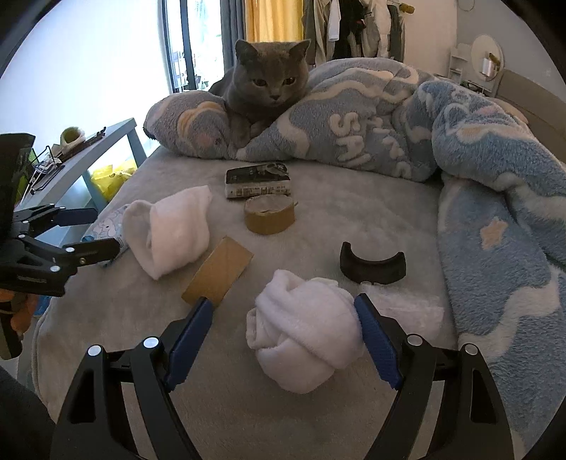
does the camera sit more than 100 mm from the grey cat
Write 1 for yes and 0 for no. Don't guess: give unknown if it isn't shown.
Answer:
1
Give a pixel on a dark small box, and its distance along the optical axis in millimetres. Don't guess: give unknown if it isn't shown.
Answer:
258,180, 224 mm
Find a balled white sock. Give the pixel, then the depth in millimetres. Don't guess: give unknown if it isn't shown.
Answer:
304,329, 90 mm
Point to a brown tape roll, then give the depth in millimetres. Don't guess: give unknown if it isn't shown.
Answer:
270,216, 179 mm
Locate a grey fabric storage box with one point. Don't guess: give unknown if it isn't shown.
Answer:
unknown
